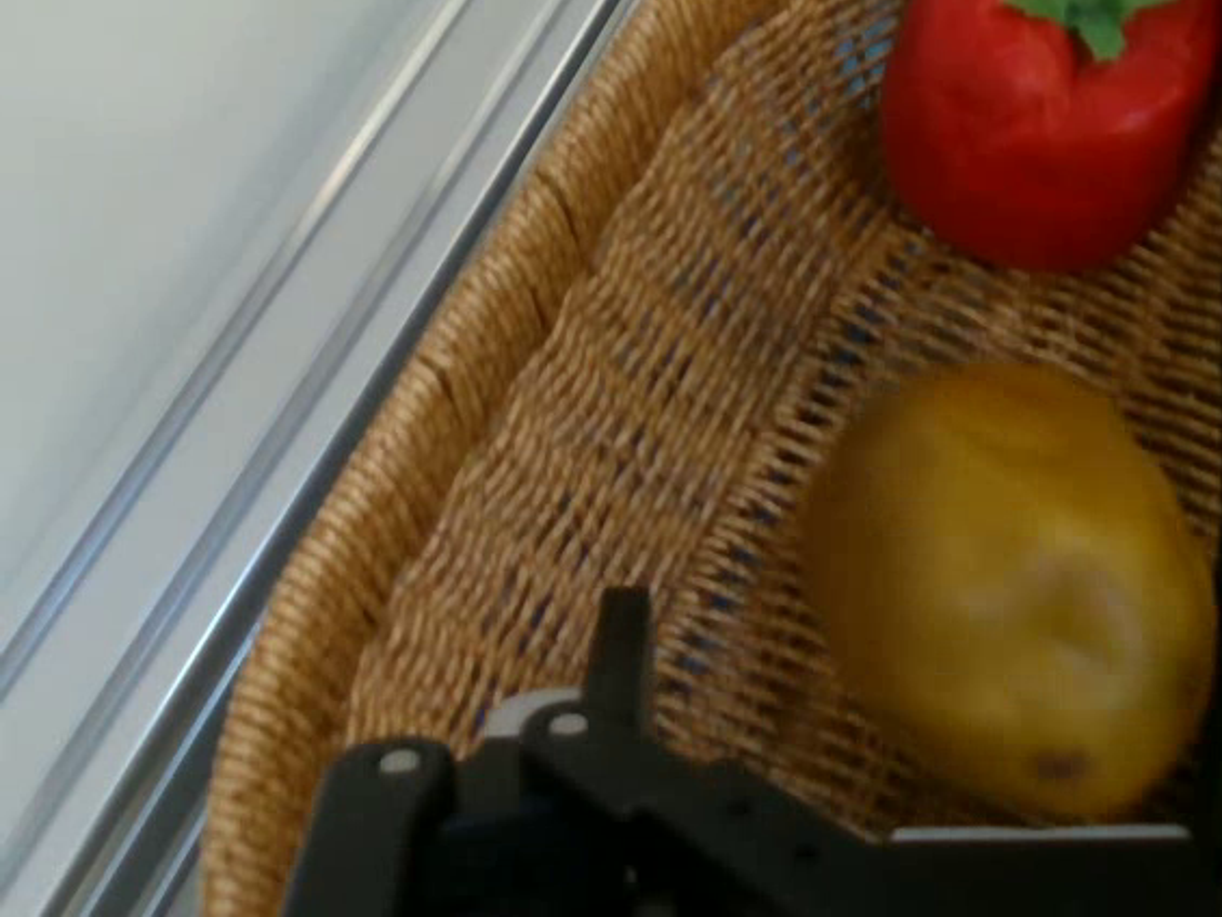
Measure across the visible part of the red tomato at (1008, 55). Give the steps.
True span ≈ 6.3 cm
Endpoints: (906, 14), (1195, 130)
Span in the image = √((1195 - 906)² + (130 - 14)²) = 311 px
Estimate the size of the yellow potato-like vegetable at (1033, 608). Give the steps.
True span ≈ 8.0 cm
Endpoints: (861, 412), (1173, 768)
Span in the image = √((1173 - 861)² + (768 - 412)²) = 473 px
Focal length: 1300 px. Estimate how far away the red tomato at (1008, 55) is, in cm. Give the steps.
Distance from the camera = focal length · true span / span in the image = 1300 · 6.3 / 311 = 26.3 cm
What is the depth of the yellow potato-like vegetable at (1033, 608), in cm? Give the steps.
Distance from the camera = focal length · true span / span in the image = 1300 · 8.0 / 473 = 22.0 cm
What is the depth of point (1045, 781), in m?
0.206
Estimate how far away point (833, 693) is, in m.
0.270
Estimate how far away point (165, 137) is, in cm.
35.0
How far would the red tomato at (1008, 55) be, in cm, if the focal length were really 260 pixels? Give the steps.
Distance from the camera = focal length · true span / span in the image = 260 · 6.3 / 311 = 5.3 cm
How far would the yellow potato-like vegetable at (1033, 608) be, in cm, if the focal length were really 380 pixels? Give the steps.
Distance from the camera = focal length · true span / span in the image = 380 · 8.0 / 473 = 6.4 cm
